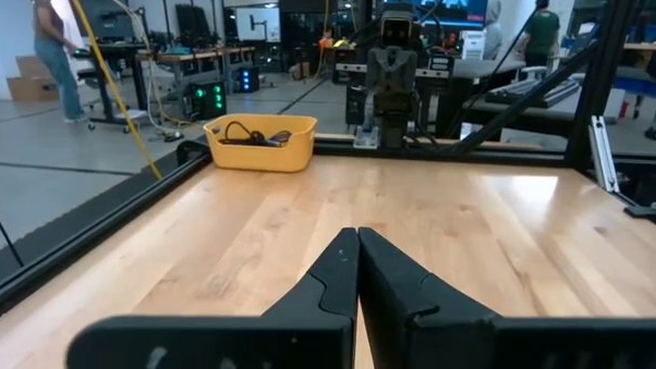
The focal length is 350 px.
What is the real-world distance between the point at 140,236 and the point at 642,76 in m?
5.402

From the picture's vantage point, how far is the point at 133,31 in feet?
13.648

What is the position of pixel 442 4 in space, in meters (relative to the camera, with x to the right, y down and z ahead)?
(0.405, -0.634, 1.242)

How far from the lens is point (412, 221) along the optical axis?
49.4cm

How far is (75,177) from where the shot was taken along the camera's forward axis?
2.829m

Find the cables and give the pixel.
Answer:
[257, 137]

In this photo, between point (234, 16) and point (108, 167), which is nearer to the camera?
point (108, 167)

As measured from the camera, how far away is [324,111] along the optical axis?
4980 millimetres

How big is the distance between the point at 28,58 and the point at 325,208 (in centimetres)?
652.8

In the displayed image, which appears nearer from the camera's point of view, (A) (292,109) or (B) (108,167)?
(B) (108,167)

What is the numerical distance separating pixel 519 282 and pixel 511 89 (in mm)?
785

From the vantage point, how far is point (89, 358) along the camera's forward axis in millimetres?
35

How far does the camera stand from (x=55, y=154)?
3.362 meters

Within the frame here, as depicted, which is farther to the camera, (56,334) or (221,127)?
(221,127)

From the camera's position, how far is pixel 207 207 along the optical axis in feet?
1.732

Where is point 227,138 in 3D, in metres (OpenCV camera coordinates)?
(-0.199, -0.090, 0.694)

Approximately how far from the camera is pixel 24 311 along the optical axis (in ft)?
1.048

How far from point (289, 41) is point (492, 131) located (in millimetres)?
5444
